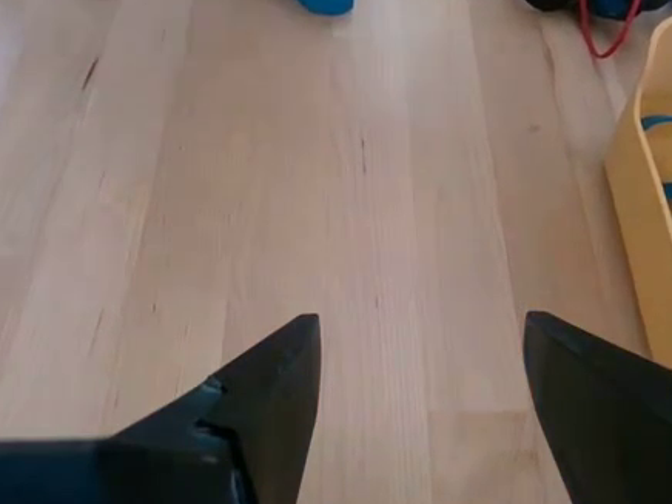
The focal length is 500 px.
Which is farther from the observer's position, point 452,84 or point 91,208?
point 452,84

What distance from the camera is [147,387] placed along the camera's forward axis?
225 millimetres

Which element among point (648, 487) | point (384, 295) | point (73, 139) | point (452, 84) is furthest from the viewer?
point (452, 84)

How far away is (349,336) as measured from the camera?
23.6 cm

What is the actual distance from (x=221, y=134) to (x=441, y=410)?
0.190 metres

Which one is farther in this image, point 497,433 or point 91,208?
point 91,208

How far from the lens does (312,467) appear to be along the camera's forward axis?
0.210 m

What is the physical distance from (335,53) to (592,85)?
0.545 ft

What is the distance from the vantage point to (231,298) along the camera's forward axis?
9.62 inches

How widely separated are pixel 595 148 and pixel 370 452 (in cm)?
21.6

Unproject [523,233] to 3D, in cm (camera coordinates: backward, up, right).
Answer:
(-26.1, 1.0, 10.0)

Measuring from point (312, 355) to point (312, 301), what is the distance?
150 millimetres

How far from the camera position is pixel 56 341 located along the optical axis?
0.234 metres

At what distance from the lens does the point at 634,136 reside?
0.235 m

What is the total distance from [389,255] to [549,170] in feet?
0.359

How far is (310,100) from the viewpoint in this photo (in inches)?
11.88

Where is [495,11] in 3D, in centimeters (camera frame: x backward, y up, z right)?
(-34.1, 16.7, 11.1)

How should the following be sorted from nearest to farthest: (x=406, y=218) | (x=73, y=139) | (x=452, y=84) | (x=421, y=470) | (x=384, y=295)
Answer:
(x=421, y=470), (x=384, y=295), (x=406, y=218), (x=73, y=139), (x=452, y=84)

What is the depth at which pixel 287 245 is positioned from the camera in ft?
0.844

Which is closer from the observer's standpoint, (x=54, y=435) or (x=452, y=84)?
(x=54, y=435)

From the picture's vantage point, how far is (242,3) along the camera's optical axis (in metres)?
0.340

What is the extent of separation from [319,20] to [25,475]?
34.2 centimetres

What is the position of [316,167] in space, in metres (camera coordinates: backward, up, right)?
(-0.280, 0.047, -0.010)
